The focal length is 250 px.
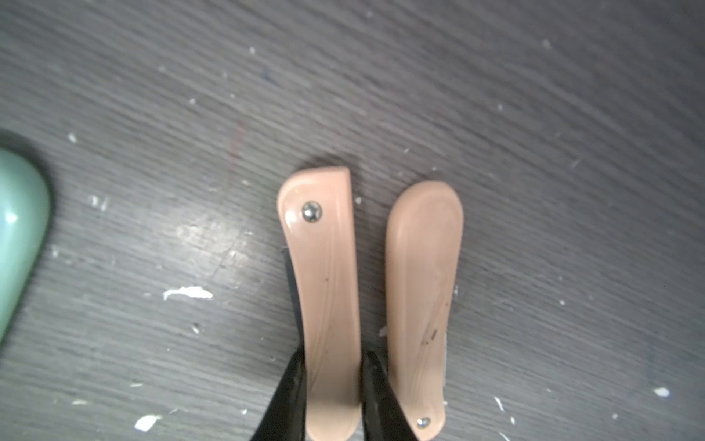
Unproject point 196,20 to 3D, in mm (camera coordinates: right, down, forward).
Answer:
(-37, -48, 63)

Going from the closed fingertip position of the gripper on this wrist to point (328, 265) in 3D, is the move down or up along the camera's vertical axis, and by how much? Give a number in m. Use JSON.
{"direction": "up", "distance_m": 0.039}

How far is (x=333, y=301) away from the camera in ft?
0.25

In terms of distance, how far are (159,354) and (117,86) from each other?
3.25 inches

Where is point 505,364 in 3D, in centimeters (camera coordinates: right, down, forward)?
(6.8, 5.5, 10.1)

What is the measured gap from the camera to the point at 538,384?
0.10m

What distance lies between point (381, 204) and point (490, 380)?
87mm

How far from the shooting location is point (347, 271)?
0.240 ft

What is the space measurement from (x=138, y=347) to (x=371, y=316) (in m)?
0.08

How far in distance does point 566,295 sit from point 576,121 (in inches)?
2.32

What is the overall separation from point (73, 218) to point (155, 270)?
0.087 feet

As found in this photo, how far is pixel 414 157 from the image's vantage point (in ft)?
0.25

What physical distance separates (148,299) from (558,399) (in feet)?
0.56

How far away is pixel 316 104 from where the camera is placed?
2.76 inches

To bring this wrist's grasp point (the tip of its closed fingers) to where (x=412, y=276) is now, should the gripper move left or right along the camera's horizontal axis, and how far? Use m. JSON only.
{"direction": "right", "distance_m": 0.021}

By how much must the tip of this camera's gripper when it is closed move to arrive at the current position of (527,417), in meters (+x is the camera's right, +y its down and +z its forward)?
(0.083, 0.031, 0.015)

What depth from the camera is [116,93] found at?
6.6 centimetres

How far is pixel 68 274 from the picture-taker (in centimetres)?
8.0

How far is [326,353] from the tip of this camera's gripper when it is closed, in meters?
0.02

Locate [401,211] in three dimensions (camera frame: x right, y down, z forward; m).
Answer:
(0.018, -0.003, 0.073)

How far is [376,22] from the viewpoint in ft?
0.21

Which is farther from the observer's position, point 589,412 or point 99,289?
point 589,412

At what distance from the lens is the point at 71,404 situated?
0.309 feet

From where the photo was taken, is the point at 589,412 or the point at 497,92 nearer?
the point at 497,92
